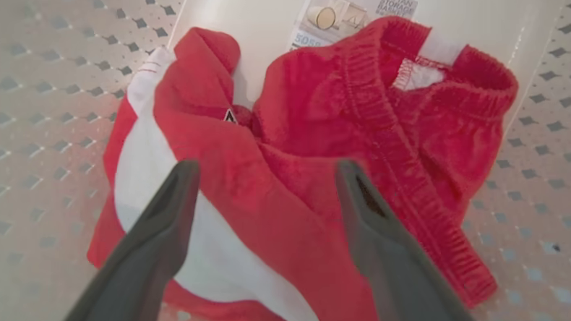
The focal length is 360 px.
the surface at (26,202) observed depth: 137 mm
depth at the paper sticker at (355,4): 195 mm
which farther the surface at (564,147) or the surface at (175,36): the surface at (175,36)
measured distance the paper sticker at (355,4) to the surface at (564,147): 122 mm
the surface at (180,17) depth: 195 mm
